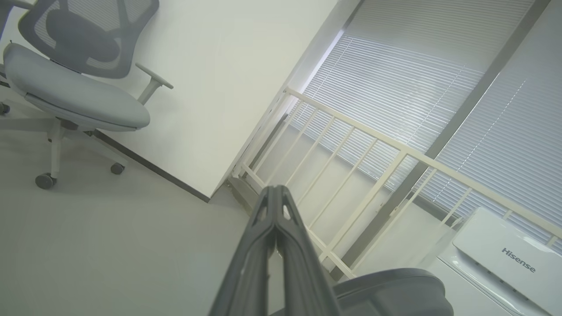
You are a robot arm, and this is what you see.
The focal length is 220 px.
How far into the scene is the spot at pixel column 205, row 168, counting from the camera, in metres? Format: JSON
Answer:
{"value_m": 1.38}
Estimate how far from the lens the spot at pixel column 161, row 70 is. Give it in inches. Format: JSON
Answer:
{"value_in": 46}
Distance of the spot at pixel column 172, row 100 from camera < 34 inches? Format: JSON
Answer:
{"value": false}
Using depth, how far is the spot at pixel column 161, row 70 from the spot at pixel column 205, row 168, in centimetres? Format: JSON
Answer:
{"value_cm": 62}
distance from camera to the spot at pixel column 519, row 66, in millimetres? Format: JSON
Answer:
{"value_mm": 1095}
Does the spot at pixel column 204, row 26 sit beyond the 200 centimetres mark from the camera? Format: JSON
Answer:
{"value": false}
